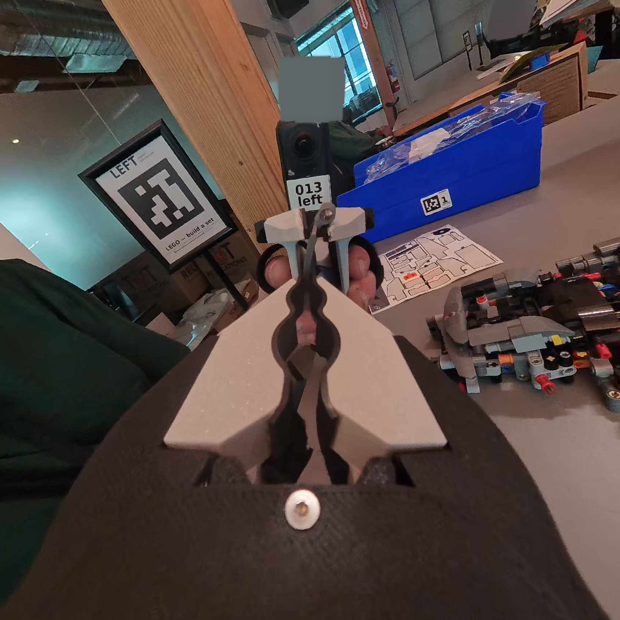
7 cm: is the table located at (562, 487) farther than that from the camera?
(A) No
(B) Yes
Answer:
B
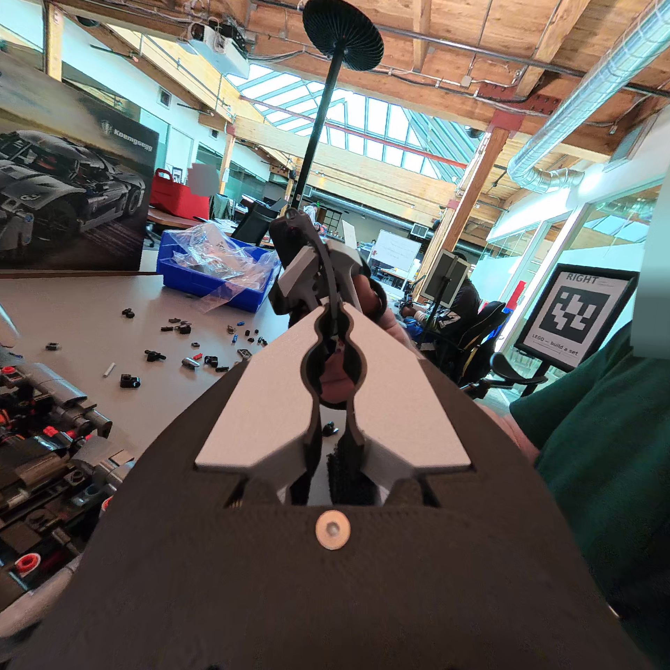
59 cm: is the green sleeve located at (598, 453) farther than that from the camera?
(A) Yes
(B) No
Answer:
B
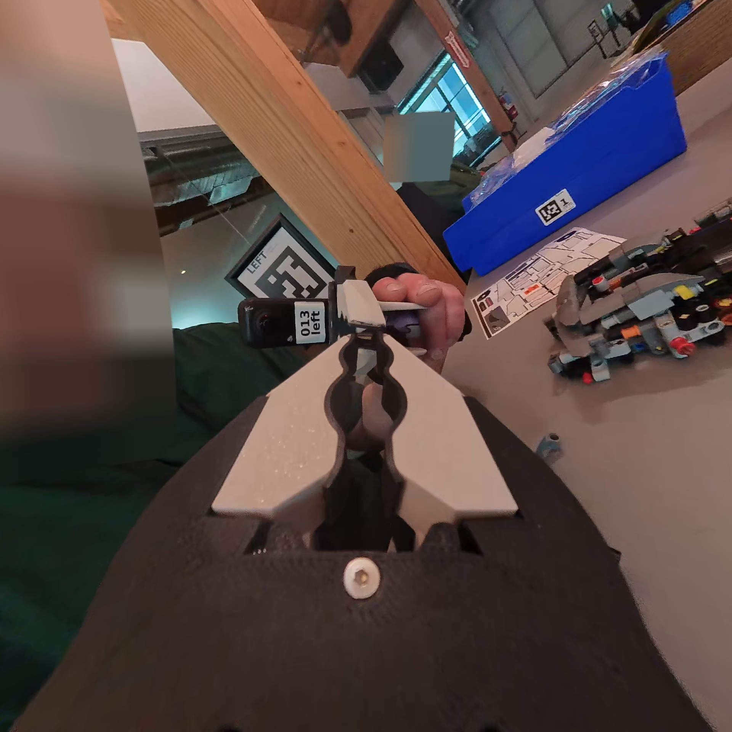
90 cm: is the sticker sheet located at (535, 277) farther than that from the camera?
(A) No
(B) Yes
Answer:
A
